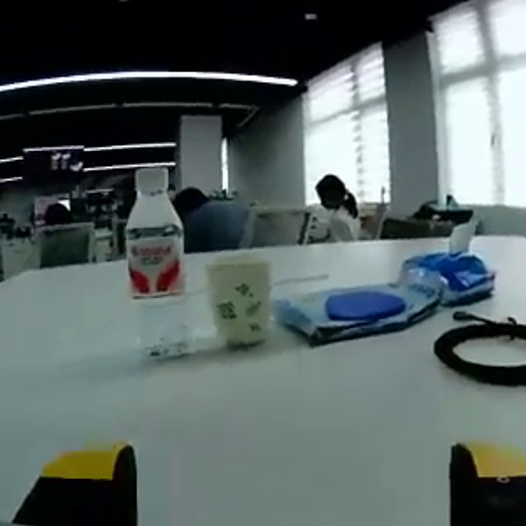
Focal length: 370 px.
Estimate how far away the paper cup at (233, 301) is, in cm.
35.7
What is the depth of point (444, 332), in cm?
38.9
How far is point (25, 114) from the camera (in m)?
3.949
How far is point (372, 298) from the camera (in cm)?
47.4
